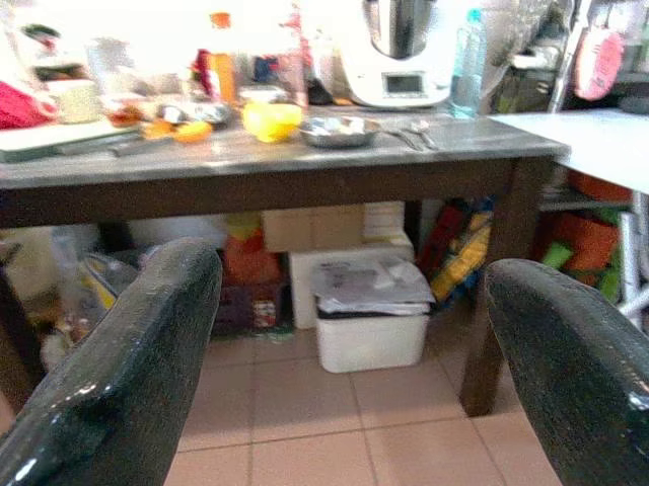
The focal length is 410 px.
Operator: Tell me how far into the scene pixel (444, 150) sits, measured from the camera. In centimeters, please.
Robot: 68.1cm
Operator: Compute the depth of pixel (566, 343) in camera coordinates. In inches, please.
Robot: 2.8in
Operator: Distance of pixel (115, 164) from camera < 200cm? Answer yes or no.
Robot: yes
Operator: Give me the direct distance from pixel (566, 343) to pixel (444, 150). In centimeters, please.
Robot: 65.2cm
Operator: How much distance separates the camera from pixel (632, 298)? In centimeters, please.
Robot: 83.4cm
